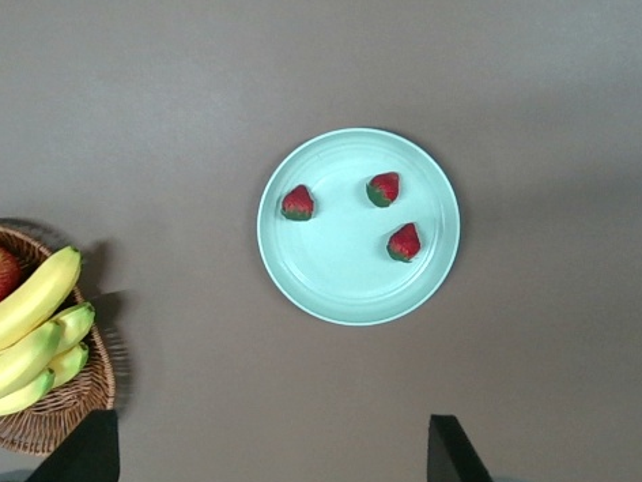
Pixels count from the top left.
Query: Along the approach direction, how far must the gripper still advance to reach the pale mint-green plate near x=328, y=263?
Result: The approach depth from the fingertips to the pale mint-green plate near x=328, y=263 is about 39.1 cm.
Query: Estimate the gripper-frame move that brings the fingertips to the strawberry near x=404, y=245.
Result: Getting the fingertips onto the strawberry near x=404, y=245 requires moving 10.5 cm right, 3.1 cm up and 35.8 cm forward.
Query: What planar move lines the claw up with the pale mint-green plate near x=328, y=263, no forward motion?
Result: In the plane normal to the approach direction, the tool must move to align with the pale mint-green plate near x=328, y=263 by 3.1 cm right and 0.9 cm up.
